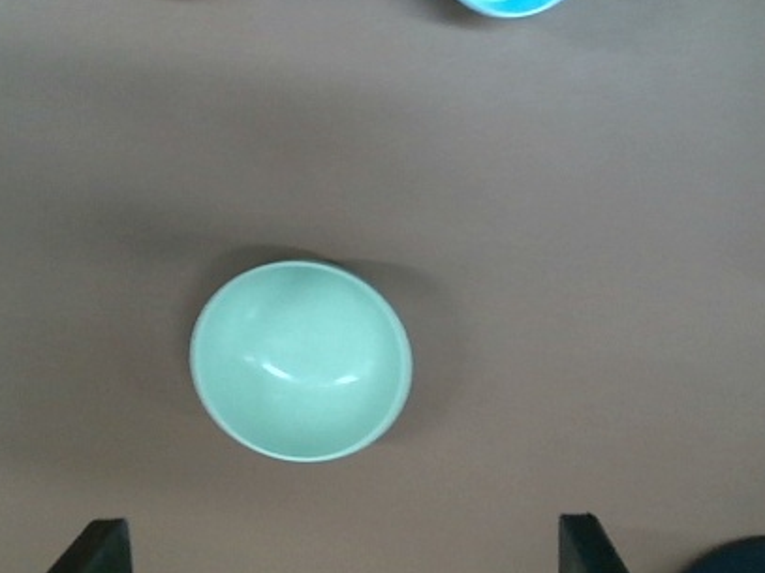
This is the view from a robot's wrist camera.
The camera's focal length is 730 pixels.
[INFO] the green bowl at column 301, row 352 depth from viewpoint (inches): 19.7
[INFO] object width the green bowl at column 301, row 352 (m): 0.142
